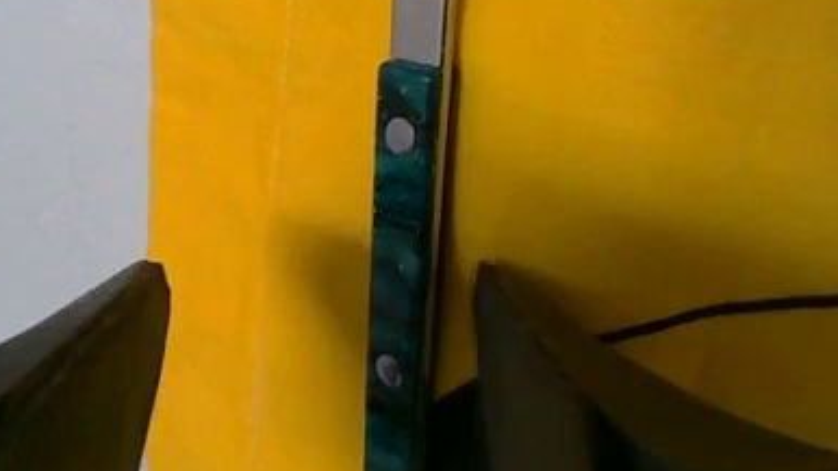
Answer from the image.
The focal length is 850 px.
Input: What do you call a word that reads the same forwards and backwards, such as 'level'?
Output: A palindrome
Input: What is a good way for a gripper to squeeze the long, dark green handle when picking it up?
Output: Across its narrow width
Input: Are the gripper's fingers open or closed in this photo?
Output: The gripper is open, with a wide gap between its fingers.
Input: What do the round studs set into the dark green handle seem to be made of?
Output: They seem to be made of metal.
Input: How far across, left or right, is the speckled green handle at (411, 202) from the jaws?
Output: About 1.6 cm to the right, I think.
